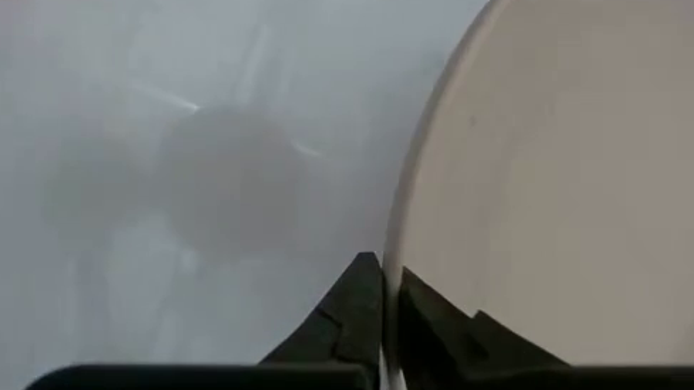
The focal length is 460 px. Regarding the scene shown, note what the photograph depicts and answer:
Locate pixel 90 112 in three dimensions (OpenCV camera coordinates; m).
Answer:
(-0.156, -0.050, 0.273)

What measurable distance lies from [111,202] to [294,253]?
129 millimetres

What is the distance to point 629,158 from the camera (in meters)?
0.144

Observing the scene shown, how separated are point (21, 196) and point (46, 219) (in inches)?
0.71

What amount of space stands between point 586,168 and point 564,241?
2.3 centimetres

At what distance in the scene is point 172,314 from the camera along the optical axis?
30.3 cm

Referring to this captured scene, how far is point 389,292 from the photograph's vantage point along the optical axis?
9.0cm

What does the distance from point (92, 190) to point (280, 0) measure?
0.591 ft

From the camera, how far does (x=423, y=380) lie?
0.075 meters

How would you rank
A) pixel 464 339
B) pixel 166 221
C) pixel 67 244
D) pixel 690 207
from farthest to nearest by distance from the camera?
pixel 166 221 > pixel 67 244 > pixel 690 207 > pixel 464 339

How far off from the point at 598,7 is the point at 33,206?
11.49 inches

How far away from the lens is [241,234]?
0.323 meters

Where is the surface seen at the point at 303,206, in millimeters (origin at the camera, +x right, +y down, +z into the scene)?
(-33, 9, 343)

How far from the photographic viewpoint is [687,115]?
0.148 metres

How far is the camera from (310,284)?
34.9 cm

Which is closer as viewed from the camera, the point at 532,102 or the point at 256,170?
the point at 532,102

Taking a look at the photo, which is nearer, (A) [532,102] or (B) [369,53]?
(A) [532,102]

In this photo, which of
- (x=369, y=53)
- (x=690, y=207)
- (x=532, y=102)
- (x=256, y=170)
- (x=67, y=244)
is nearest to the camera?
(x=532, y=102)

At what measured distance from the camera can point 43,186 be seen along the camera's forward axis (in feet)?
0.866

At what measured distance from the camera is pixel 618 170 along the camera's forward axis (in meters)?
0.143

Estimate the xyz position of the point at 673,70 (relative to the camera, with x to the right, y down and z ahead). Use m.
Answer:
(0.100, -0.038, 0.143)

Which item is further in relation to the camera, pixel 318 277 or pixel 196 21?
pixel 318 277

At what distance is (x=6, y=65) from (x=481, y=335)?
296 millimetres
